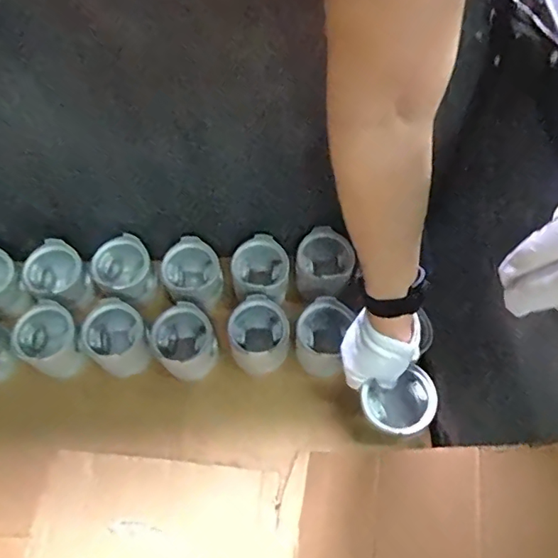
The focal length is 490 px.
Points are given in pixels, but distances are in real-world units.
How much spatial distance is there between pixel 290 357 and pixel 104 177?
1.168ft

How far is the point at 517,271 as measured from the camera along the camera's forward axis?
31.5 cm

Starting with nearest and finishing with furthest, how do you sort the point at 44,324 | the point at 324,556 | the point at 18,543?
the point at 324,556 < the point at 18,543 < the point at 44,324

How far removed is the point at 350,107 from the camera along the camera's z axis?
31.5cm

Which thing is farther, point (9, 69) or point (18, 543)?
point (18, 543)

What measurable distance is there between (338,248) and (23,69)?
1.513 feet

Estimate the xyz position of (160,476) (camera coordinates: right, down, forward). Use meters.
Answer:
(-0.157, 0.263, 0.650)

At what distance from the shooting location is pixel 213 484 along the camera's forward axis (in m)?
0.649

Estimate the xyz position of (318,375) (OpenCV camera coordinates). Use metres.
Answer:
(0.057, 0.140, 0.711)

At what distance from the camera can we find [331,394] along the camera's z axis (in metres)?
0.695

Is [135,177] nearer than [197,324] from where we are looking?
Yes

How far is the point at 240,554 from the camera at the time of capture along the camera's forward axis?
0.610 metres

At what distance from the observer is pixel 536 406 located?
0.473 metres

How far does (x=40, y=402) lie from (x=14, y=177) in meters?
0.312

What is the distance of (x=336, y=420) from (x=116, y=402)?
319mm

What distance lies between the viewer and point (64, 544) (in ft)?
1.998

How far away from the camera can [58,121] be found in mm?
538

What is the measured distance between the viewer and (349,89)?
0.993 feet

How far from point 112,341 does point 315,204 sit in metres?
0.368

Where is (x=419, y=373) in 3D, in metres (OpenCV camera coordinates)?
(0.163, 0.109, 0.566)

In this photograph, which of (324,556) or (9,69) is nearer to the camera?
(9,69)

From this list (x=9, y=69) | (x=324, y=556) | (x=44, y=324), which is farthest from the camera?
(x=44, y=324)

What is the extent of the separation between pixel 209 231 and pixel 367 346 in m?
0.325
